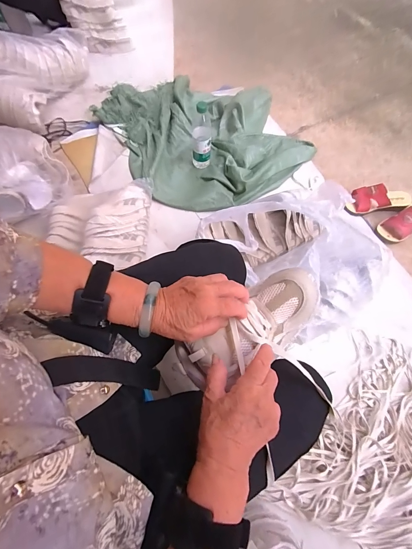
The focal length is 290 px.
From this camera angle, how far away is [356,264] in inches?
26.97

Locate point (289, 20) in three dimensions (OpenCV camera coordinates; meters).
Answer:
(0.415, -1.274, 1.514)

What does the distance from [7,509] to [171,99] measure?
1.230 meters

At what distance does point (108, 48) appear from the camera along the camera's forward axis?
127.1 centimetres

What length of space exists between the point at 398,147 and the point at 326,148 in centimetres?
29.7

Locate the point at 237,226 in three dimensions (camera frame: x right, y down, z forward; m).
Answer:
(0.082, -0.127, 0.783)

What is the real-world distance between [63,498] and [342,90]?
1579 millimetres

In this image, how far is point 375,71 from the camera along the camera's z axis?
1.360 metres

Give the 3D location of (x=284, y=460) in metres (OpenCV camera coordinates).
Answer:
(0.102, 0.244, 0.369)

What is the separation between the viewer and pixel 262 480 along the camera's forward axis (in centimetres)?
34.4

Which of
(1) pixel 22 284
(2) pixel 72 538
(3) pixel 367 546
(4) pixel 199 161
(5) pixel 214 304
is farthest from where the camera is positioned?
(4) pixel 199 161

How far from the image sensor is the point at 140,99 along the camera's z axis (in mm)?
1073

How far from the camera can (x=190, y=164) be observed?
1.065 metres

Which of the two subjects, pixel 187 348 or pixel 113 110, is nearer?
pixel 187 348

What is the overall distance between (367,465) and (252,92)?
122.7 cm

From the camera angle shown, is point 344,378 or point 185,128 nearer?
point 344,378

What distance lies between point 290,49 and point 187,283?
4.399 ft

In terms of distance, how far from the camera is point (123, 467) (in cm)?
25.8

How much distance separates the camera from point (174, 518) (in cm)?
24.7

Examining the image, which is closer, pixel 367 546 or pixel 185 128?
pixel 367 546

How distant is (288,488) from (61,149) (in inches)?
50.36

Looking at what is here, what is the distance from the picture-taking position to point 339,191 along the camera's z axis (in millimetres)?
593

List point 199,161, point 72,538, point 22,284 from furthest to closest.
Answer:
point 199,161 > point 22,284 > point 72,538
